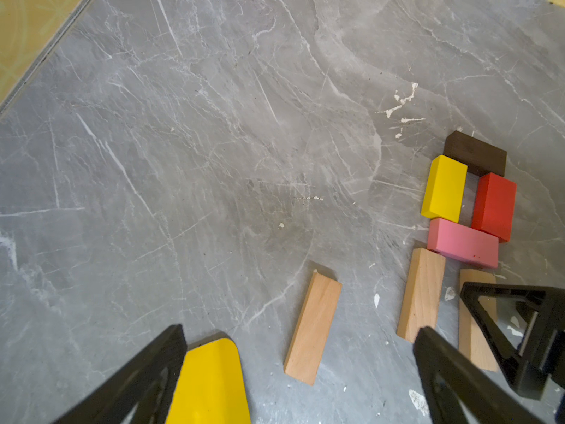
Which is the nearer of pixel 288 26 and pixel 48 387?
pixel 48 387

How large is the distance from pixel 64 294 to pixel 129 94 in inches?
7.05

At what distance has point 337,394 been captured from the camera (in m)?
0.195

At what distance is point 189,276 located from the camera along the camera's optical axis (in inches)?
8.27

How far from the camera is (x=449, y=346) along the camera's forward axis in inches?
3.18

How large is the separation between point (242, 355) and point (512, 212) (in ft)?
0.932

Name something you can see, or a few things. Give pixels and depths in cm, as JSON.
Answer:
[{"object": "red brick", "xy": [493, 206], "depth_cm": 22.3}, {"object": "dark brown brick", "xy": [476, 153], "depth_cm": 23.5}]

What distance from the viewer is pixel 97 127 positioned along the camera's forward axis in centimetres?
23.4

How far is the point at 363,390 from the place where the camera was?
196 mm

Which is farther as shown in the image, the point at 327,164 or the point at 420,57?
the point at 420,57

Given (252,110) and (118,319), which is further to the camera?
(252,110)

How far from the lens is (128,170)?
8.95 inches

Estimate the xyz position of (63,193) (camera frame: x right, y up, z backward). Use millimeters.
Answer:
(-193, 15, -220)

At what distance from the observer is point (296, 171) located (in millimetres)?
235

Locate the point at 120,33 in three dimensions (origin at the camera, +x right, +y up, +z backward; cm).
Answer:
(-17.2, 18.0, -25.9)

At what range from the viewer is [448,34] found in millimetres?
286

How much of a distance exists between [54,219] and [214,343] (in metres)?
0.171

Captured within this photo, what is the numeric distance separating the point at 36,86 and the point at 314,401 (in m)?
0.372
